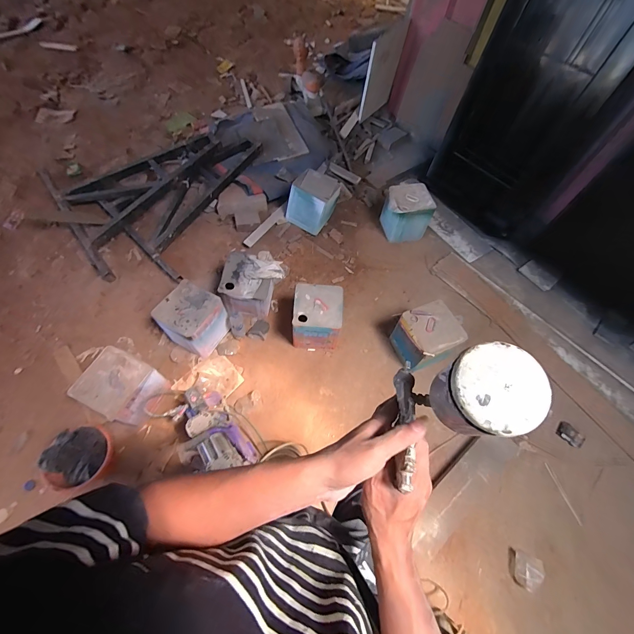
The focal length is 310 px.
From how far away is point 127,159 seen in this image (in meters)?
2.11

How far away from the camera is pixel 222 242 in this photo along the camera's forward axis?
1.84 metres

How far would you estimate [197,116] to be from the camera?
2240 mm

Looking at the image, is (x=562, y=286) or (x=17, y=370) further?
(x=562, y=286)

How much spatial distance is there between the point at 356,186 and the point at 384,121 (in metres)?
0.78

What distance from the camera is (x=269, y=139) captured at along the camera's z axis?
2.05 metres

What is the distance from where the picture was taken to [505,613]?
44.31 inches

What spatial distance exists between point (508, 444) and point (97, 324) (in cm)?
206.8

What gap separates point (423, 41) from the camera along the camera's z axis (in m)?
2.04

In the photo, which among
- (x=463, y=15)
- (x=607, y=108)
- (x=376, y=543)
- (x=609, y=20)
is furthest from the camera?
(x=463, y=15)

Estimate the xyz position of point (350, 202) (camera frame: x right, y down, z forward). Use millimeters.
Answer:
(225, -767, 2084)

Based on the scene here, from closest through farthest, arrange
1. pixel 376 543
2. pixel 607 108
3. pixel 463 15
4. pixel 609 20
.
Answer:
pixel 376 543
pixel 609 20
pixel 607 108
pixel 463 15

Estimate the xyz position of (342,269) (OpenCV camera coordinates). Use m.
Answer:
(0.152, -0.286, 1.859)

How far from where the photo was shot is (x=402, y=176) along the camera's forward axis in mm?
2201

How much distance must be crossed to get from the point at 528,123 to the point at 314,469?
2.22 metres

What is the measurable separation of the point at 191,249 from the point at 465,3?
2110 mm

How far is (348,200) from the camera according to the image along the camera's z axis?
2095mm

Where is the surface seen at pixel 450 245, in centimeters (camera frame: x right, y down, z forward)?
(84.3, -45.5, 196.5)

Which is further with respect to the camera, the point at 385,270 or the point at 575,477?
the point at 385,270

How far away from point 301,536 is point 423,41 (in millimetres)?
2757

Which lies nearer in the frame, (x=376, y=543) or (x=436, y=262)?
(x=376, y=543)

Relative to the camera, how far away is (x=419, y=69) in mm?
2146

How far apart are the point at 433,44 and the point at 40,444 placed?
10.259 ft
